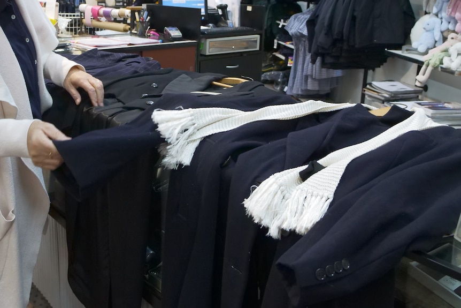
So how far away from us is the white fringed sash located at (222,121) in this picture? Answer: 2.69 m
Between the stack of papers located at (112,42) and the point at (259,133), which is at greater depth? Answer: the stack of papers located at (112,42)
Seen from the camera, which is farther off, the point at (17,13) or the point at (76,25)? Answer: the point at (76,25)
